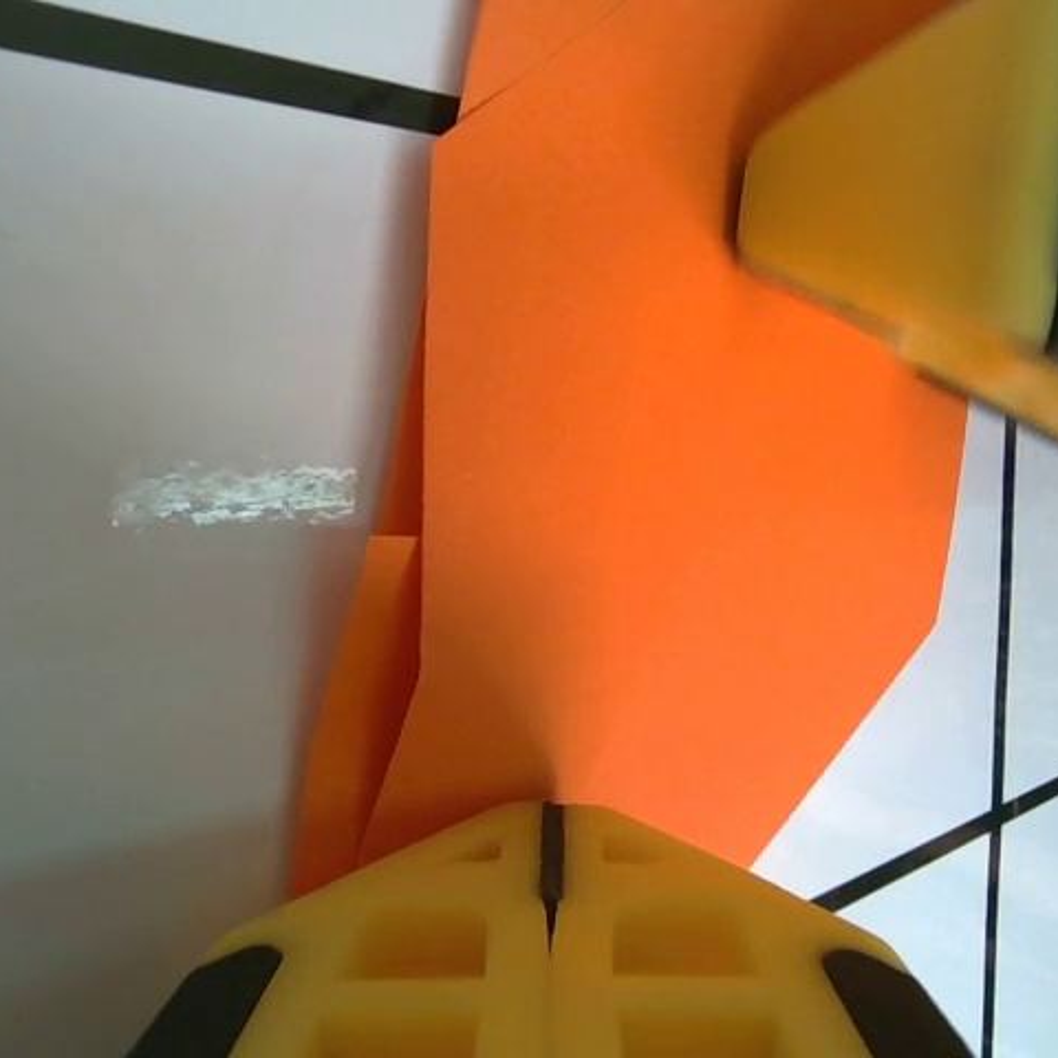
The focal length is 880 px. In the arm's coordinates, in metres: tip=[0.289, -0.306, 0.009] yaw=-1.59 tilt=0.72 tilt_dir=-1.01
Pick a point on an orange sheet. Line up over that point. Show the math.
Orange sheet: at (691, 483)
Where the gripper would land: (533, 841)
Gap right in the image ≈ 0.018 m
Gap up in the image ≈ 0.038 m
Image right, in the arm's axes = (cos(yaw), sin(yaw)) = (cos(-1.59), sin(-1.59)) = (-0.019, -1.000)
Image up, in the arm's axes = (-sin(yaw), cos(yaw)) = (1.000, -0.019)
Move = gap right · image right + gap up · image up = 0.018 · (-0.019, -1.000) + 0.038 · (1.000, -0.019) = (0.038, -0.019) m
Target = tip + move = (0.289, -0.306) + (0.038, -0.019) = (0.327, -0.325) m
Length of the move = √(0.038² + (-0.019)²) = 0.042 m
Already lined up (within 0.02 m)? 0.042 ≥ 0.02, so no
